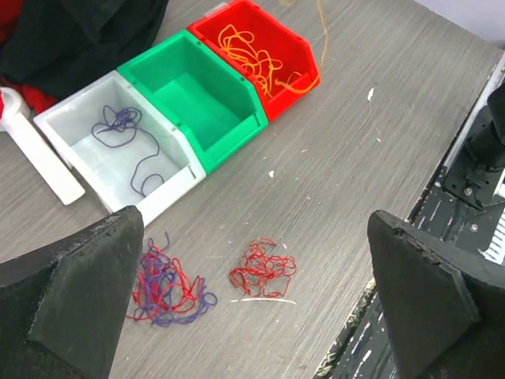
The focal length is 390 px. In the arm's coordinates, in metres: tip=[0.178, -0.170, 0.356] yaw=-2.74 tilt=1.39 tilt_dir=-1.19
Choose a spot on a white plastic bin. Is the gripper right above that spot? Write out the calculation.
White plastic bin: at (104, 165)
Going straight down, the gripper lands at: (226, 328)
Error right in the image ~ -0.177 m
Error up in the image ~ 0.203 m
Image right, in the arm's axes = (cos(yaw), sin(yaw)) = (cos(-2.74), sin(-2.74)) = (-0.920, -0.391)
Image up, in the arm's axes = (-sin(yaw), cos(yaw)) = (0.391, -0.920)
Move = error right * image right + error up * image up = -0.177 * (-0.920, -0.391) + 0.203 * (0.391, -0.920) = (0.242, -0.118) m
Goal = tip + move = (0.178, -0.170) + (0.242, -0.118) = (0.420, -0.288) m
Length of the move = sqrt(0.242**2 + (-0.118)**2) = 0.269 m
Lined up (within 0.02 m)? 0.269 >= 0.02, so no
